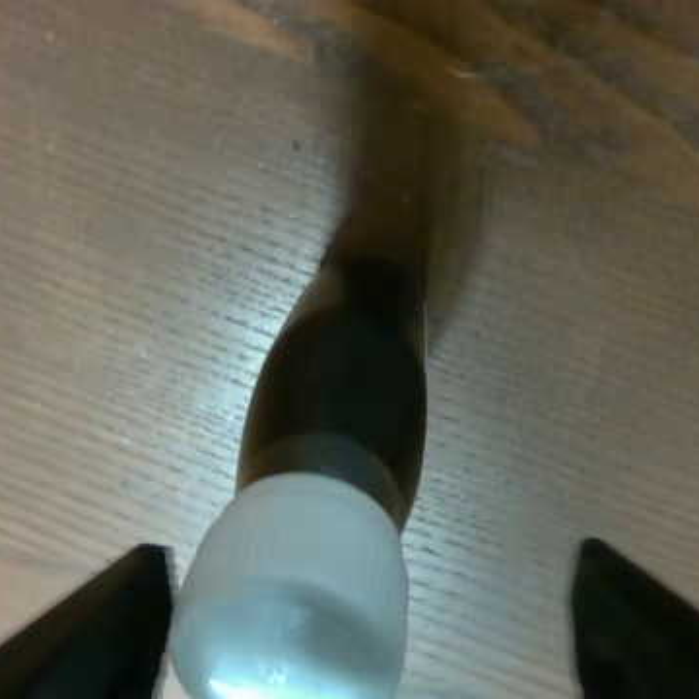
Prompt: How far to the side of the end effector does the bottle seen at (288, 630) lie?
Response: 0.7 centimeters to the left

